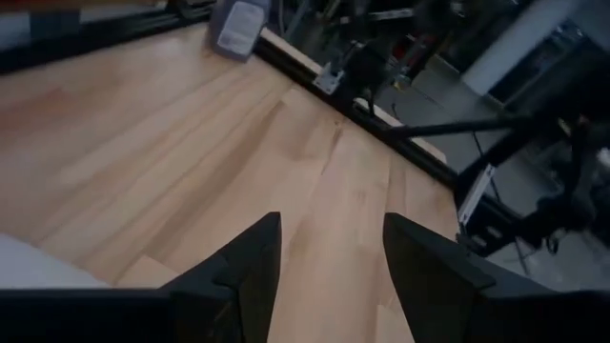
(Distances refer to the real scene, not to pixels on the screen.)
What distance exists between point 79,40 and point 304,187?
38.9 cm

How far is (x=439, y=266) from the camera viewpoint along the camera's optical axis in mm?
69

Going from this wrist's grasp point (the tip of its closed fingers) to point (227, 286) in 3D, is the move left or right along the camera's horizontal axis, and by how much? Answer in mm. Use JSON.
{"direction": "left", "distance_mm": 25}

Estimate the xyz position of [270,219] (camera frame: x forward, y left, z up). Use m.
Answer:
(0.096, 0.012, -0.014)

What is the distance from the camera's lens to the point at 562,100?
60.4 cm

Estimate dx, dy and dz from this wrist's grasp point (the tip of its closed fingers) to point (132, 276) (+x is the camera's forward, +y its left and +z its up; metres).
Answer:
(0.168, 0.169, -0.074)

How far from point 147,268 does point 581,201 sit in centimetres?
90.8

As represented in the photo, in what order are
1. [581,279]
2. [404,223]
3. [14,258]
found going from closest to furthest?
1. [404,223]
2. [14,258]
3. [581,279]

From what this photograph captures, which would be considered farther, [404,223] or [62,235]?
[62,235]

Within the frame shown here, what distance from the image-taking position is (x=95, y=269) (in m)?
0.267

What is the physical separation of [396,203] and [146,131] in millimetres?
443

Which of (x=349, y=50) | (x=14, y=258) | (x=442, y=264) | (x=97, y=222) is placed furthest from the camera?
(x=349, y=50)

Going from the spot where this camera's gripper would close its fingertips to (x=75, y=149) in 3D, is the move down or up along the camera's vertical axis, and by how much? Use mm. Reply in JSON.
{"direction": "up", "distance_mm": 47}

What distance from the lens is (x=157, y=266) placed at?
29.5cm

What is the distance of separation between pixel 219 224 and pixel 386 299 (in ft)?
0.808

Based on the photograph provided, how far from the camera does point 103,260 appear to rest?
10.80 inches

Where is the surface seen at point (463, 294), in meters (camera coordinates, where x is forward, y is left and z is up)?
(0.061, -0.031, -0.024)

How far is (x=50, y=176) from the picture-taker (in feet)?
0.977

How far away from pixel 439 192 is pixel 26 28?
0.793m

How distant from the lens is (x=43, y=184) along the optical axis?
0.290 m

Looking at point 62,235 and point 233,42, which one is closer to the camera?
point 62,235

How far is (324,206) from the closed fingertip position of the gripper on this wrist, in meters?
0.375

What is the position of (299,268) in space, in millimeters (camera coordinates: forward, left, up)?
(381, 10, -116)

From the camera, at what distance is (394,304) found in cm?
42.2

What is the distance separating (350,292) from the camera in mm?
395

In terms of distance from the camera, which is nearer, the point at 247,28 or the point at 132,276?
the point at 132,276

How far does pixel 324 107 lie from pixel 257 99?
0.184m
